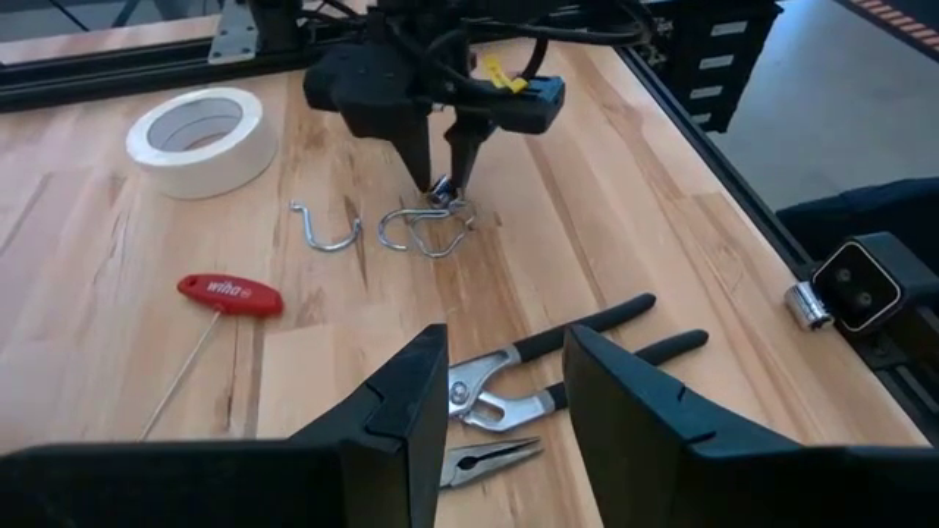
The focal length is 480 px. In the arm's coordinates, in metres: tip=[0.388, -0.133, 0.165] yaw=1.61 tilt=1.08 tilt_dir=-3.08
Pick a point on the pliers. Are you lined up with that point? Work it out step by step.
Pliers: at (540, 345)
Where the gripper would land if lowered vertically: below the image
Gap right in the image ≈ 0.024 m
Gap up in the image ≈ 0.101 m
Image right, in the arm's axes = (cos(yaw), sin(yaw)) = (cos(1.61), sin(1.61)) = (-0.039, 0.999)
Image up, in the arm's axes = (-sin(yaw), cos(yaw)) = (-0.999, -0.039)
Move = gap right × image right + gap up × image up = 0.024 × (-0.039, 0.999) + 0.101 × (-0.999, -0.039) = (-0.102, 0.020) m
Target = tip + move = (0.388, -0.133) + (-0.102, 0.020) = (0.286, -0.113) m
Length of the move = √((-0.102)² + 0.020²) = 0.104 m
Lined up (within 0.02 m)? 0.104 ≥ 0.02, so no
